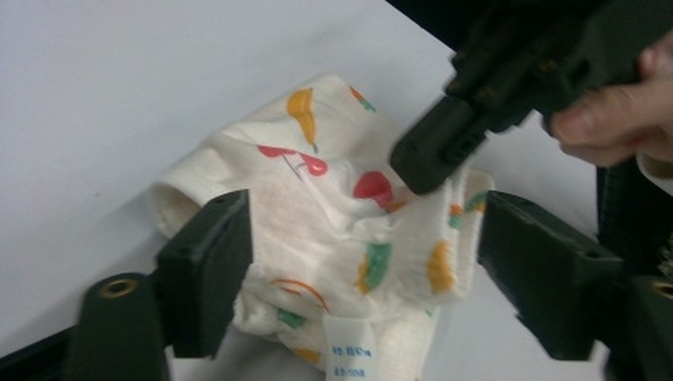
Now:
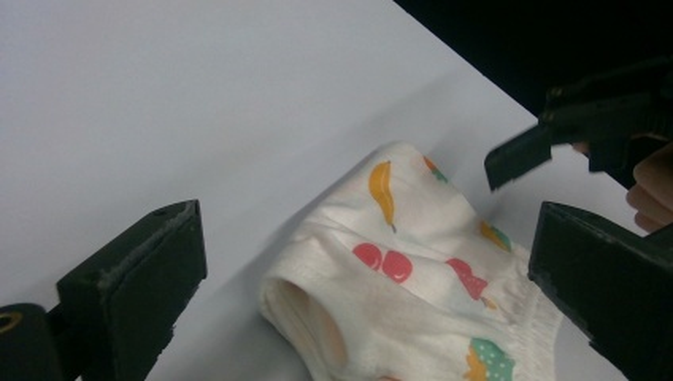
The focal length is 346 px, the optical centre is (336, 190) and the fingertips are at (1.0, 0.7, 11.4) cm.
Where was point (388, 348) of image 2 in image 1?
[278, 248]
